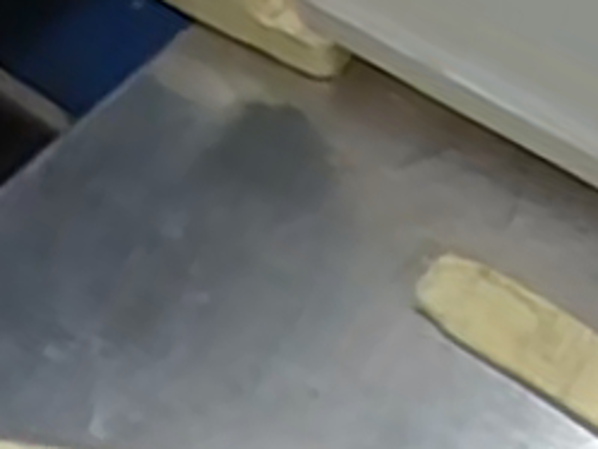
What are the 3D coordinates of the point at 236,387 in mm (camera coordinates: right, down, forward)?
(-14, 38, 352)

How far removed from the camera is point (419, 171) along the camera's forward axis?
38.5 cm

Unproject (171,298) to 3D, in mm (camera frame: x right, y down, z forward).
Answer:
(-31, 18, 368)

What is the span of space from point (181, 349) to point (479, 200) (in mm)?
83

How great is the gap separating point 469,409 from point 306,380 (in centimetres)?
3.8

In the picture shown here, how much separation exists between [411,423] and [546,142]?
0.079 m

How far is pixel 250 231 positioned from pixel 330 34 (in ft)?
0.187

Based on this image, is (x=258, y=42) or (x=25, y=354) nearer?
(x=25, y=354)

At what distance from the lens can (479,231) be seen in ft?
1.220

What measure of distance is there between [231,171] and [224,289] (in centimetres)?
3.7

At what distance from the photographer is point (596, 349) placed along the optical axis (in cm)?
34.4

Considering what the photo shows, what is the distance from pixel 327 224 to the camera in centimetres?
38.1

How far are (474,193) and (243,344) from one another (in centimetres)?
7.1

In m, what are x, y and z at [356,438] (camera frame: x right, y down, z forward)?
(0.013, 0.048, 0.341)

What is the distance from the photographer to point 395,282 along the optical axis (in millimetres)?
366

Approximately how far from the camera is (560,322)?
0.348m

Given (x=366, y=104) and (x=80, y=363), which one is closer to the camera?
(x=80, y=363)

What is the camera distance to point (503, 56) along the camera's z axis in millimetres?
363

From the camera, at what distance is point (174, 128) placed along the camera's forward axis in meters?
0.404

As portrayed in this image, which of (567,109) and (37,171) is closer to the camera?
(567,109)

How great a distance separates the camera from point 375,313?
1.187 feet
